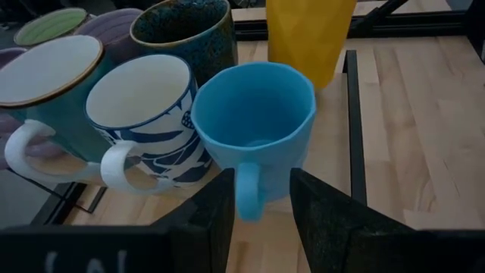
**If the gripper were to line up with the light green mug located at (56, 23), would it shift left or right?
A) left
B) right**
A

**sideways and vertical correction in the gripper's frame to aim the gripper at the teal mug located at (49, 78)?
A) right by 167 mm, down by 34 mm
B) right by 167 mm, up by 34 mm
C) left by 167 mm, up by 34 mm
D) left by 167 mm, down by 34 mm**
C

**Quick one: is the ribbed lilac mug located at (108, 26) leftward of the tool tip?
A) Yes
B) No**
A

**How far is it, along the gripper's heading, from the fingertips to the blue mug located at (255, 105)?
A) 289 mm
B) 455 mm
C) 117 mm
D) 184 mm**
C

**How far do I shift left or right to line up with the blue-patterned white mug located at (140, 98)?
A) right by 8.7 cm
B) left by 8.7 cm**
B

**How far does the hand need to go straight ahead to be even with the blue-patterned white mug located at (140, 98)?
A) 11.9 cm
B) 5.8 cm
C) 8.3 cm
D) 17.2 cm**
C

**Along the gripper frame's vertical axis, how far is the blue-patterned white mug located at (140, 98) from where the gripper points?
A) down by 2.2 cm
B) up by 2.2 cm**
B

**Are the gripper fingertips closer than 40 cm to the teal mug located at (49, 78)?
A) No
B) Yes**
B

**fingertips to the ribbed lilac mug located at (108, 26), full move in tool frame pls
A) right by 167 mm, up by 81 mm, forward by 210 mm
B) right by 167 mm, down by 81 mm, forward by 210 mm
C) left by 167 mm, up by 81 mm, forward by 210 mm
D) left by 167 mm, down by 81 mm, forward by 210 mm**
C

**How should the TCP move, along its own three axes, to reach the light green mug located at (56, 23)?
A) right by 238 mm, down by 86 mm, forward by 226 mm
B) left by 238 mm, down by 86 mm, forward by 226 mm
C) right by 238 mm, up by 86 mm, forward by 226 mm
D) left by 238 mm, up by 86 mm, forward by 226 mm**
D

